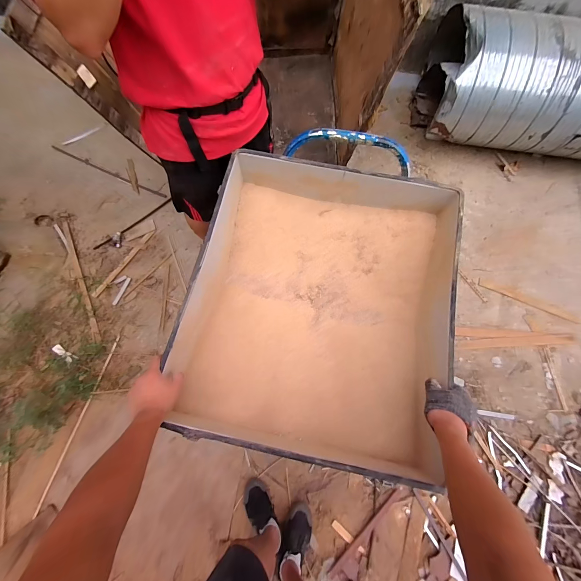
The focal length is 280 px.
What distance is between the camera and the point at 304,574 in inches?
42.64

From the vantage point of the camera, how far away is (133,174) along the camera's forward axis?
5.315 ft

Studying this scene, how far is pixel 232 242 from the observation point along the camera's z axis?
87.0cm

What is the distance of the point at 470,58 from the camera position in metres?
1.30

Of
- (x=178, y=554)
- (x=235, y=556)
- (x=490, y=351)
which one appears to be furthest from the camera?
(x=490, y=351)

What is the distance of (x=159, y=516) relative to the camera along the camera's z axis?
1146 millimetres

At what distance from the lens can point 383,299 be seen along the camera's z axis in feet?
2.71

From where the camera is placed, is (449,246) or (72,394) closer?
(449,246)

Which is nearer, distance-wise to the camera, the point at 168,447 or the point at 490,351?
the point at 168,447

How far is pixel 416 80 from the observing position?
177.5cm

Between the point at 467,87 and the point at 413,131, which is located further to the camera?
the point at 413,131

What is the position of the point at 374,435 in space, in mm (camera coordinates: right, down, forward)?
(213, 365, 704)

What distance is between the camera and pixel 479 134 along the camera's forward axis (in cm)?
145.9

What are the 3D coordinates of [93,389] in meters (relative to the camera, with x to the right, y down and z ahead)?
(-0.888, 0.448, 1.260)

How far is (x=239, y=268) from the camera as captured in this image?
873 mm

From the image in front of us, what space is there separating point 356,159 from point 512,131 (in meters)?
0.78

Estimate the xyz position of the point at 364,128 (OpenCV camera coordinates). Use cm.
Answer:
(28.9, -63.6, 109.4)

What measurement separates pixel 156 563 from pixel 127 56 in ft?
5.38

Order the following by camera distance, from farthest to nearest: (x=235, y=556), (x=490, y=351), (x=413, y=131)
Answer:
(x=413, y=131) → (x=490, y=351) → (x=235, y=556)

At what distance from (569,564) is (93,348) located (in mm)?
2192

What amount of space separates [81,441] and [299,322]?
3.773 feet

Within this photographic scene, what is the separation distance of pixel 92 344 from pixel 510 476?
6.419 ft

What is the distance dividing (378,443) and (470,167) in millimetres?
1688
